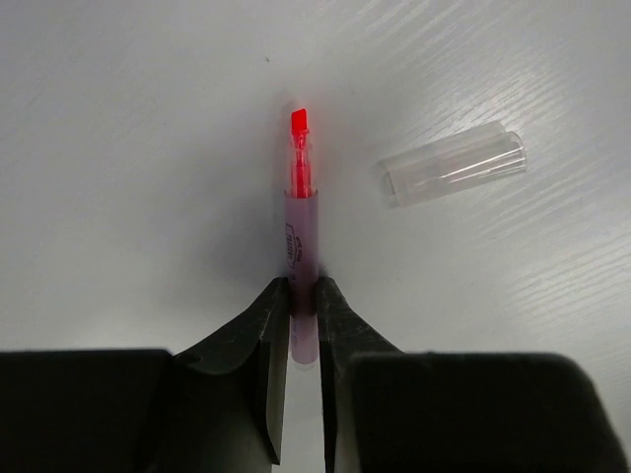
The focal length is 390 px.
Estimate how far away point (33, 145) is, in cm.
11.7
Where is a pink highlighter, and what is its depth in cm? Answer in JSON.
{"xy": [301, 196], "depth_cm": 12.1}
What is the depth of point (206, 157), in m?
0.118
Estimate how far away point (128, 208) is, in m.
0.127
